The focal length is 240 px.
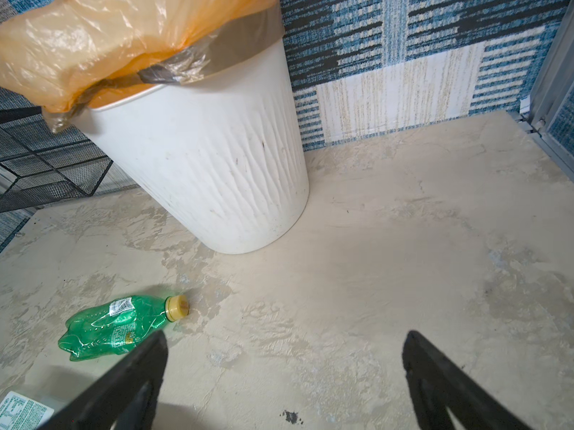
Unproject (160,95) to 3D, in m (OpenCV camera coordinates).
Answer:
(-0.098, -0.087, 0.187)

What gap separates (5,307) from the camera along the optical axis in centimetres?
46.2

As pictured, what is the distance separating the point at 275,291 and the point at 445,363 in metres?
0.262

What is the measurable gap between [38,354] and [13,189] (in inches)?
17.91

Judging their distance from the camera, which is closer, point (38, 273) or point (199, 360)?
point (199, 360)

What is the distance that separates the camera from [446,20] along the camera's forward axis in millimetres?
340

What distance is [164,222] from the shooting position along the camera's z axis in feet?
1.569

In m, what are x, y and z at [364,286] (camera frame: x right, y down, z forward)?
(0.095, 0.081, 0.298)

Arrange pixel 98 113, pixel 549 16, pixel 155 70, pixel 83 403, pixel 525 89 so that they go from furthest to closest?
pixel 525 89 → pixel 549 16 → pixel 98 113 → pixel 155 70 → pixel 83 403

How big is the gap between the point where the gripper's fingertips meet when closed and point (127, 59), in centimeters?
18.8

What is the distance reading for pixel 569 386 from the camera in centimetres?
20.4

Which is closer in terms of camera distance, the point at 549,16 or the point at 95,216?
the point at 549,16

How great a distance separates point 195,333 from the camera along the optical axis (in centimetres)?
32.3

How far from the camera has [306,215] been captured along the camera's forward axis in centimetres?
38.8

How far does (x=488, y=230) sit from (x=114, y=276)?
57.1cm

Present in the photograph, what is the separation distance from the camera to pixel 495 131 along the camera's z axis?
382 mm

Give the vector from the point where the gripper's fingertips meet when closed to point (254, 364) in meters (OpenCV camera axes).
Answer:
(-0.036, 0.111, 0.185)

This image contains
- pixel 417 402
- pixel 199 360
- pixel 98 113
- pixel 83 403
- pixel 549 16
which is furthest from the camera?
pixel 549 16

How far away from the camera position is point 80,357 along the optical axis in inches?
12.51

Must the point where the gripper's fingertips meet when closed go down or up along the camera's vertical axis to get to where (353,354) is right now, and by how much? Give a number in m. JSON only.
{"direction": "down", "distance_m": 0.089}

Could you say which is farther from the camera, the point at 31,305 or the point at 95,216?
the point at 95,216

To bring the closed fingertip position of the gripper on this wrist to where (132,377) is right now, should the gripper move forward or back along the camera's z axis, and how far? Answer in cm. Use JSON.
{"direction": "back", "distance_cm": 2.1}

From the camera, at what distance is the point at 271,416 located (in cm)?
24.7

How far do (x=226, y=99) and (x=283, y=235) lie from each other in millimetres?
213

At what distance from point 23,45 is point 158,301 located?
0.923ft

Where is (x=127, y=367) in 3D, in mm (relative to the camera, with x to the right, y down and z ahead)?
(-48, 43, 73)
